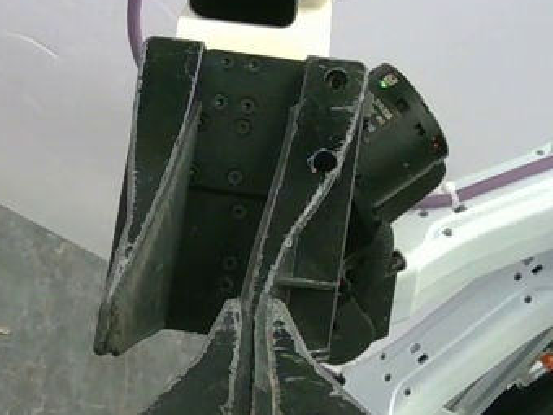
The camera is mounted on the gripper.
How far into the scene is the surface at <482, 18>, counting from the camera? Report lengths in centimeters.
71.6 centimeters
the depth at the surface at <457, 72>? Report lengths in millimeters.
742 millimeters
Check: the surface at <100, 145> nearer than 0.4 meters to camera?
no
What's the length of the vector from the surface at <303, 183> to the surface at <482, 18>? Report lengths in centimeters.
56.1 centimeters
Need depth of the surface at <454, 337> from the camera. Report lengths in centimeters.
51.2 centimeters
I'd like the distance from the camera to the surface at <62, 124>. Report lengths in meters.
0.784 meters
